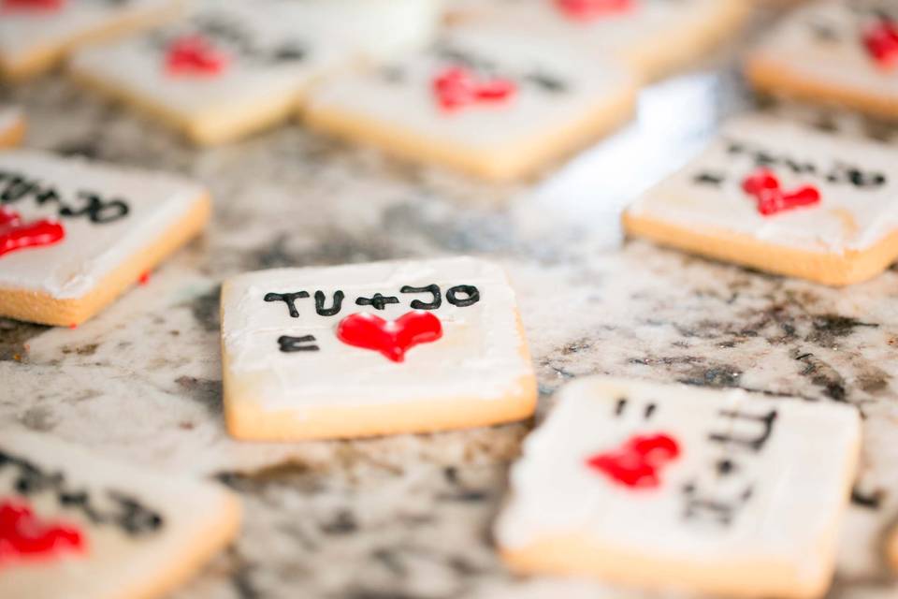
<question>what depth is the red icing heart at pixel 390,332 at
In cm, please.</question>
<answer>~34.5 cm</answer>
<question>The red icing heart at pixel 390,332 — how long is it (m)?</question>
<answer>~0.021 m</answer>
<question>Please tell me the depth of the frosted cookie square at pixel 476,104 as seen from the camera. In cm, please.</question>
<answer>~43.9 cm</answer>
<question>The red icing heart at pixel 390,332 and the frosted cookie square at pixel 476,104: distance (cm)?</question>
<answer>~11.1 cm</answer>
